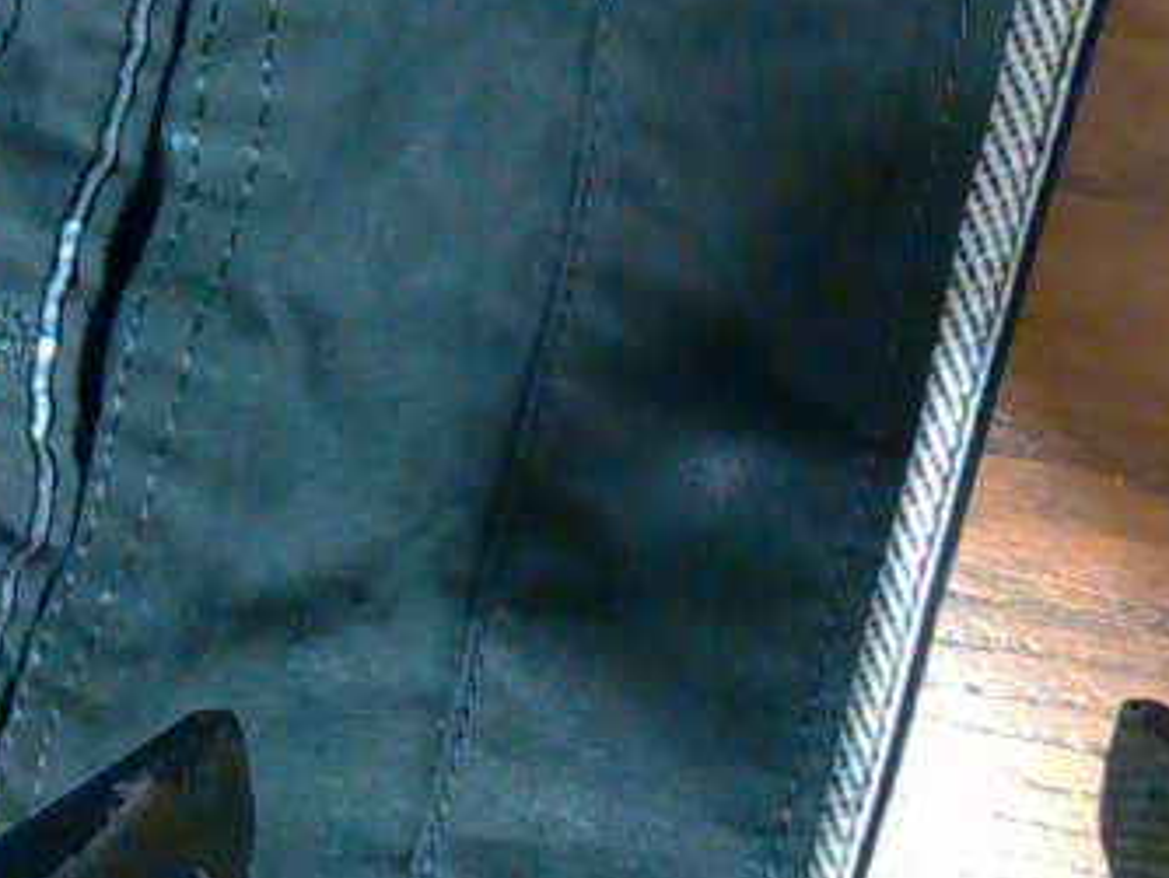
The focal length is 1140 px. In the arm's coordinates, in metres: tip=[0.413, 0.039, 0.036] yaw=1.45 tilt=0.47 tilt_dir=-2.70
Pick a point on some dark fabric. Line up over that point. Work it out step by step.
Dark fabric: pixel (463, 418)
Where the gripper would land: (759, 664)
Error right in the picture ≈ -0.037 m
Error up in the picture ≈ 0.029 m
Picture right, in the arm's axes = (cos(yaw), sin(yaw)) = (cos(1.45), sin(1.45)) = (0.121, 0.993)
Picture up, in the arm's axes = (-sin(yaw), cos(yaw)) = (-0.993, 0.121)
Move = error right · picture right + error up · picture up = -0.037 · (0.121, 0.993) + 0.029 · (-0.993, 0.121) = (-0.033, -0.033) m
Target = tip + move = (0.413, 0.039) + (-0.033, -0.033) = (0.380, 0.006) m
Distance to move = √((-0.033)² + (-0.033)²) = 0.047 m
Lined up before the move (within 0.02 m)? 0.047 ≥ 0.02, so no
